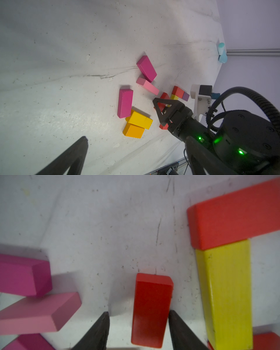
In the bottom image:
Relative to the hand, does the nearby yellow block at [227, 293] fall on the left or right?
Right.
